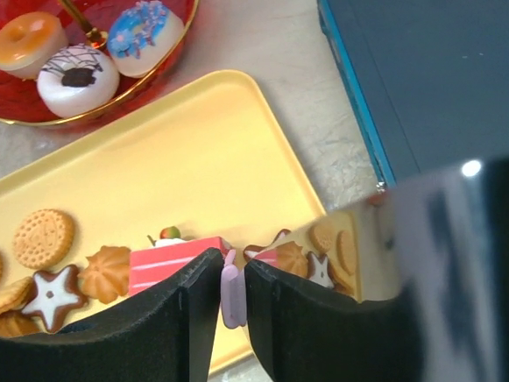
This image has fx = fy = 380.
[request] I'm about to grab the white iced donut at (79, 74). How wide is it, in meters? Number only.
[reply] 0.066
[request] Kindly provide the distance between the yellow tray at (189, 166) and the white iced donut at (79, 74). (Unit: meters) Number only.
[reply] 0.123
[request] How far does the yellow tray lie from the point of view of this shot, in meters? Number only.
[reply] 0.303
